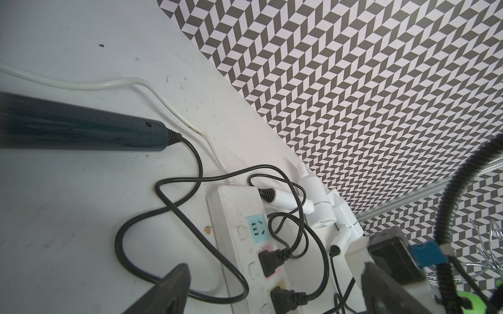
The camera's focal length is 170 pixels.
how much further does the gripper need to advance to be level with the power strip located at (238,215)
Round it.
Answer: 12 cm
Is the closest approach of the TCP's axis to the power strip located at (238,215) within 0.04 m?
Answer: no
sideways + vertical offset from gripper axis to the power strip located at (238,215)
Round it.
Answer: left: 4 cm, down: 7 cm
